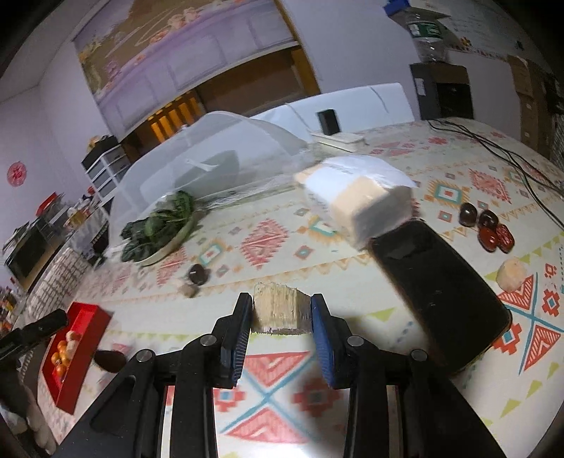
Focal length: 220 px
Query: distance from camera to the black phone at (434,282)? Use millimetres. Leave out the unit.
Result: 146
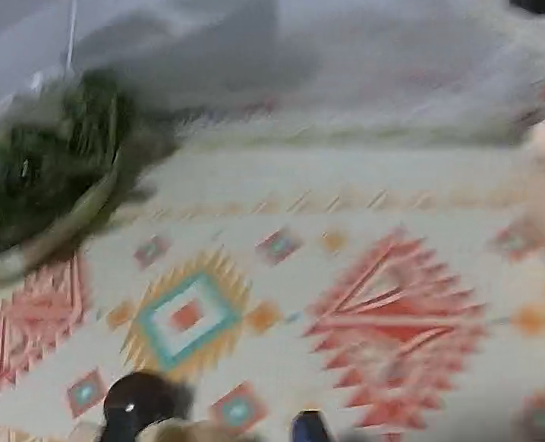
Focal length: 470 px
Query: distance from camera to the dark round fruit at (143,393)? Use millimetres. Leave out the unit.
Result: 150
